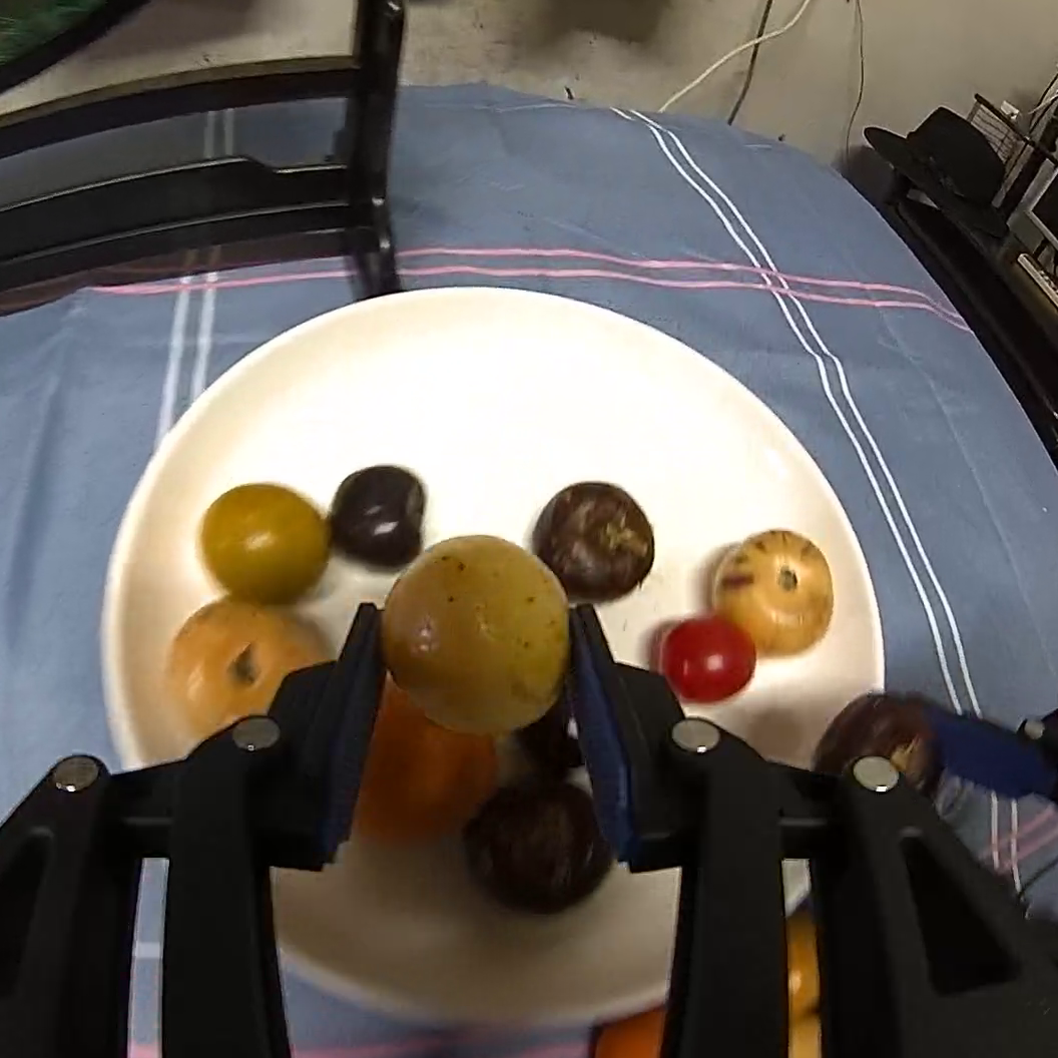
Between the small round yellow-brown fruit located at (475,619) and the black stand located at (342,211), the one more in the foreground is the small round yellow-brown fruit.
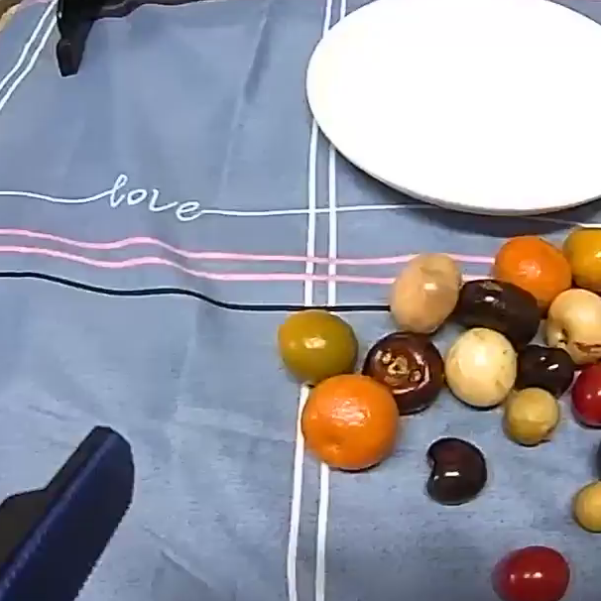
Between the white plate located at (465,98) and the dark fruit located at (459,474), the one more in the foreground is the dark fruit.
